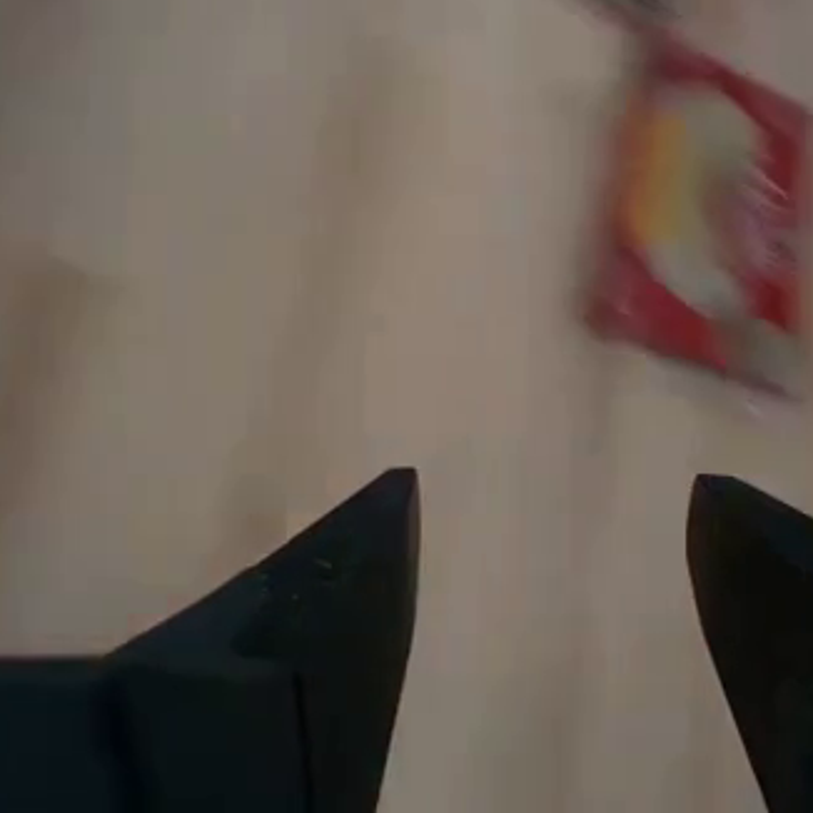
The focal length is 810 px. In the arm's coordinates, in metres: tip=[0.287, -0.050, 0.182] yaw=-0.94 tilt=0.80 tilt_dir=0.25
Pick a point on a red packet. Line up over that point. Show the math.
Red packet: at (699, 275)
Spot straight below the gripper: (328, 624)
Gap right in the image ≈ 0.150 m
Gap up in the image ≈ 0.151 m
Image right, in the arm's axes = (cos(yaw), sin(yaw)) = (cos(-0.94), sin(-0.94)) = (0.590, -0.808)
Image up, in the arm's axes = (-sin(yaw), cos(yaw)) = (0.808, 0.590)
Move = gap right × image right + gap up × image up = 0.150 × (0.590, -0.808) + 0.151 × (0.808, 0.590) = (0.211, -0.032) m
Target = tip + move = (0.287, -0.050) + (0.211, -0.032) = (0.498, -0.082) m
Length of the move = √(0.211² + (-0.032)²) = 0.213 m
Lined up before moving (within 0.02 m)? 0.213 ≥ 0.02, so no
